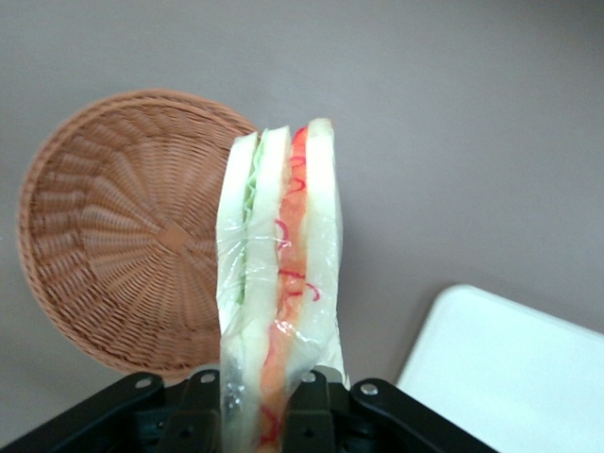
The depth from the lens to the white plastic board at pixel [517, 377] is 17.2 inches.
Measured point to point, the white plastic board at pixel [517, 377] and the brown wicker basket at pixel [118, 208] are 19.8 inches apart.
